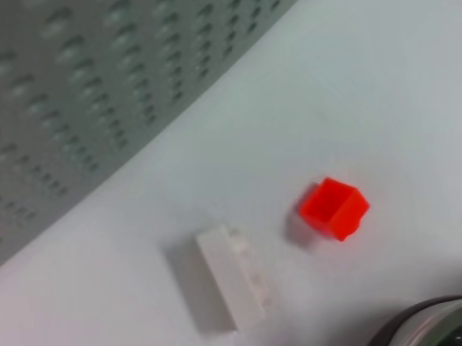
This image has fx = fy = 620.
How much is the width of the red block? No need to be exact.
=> ~2 cm
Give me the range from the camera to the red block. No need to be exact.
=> ~20 cm
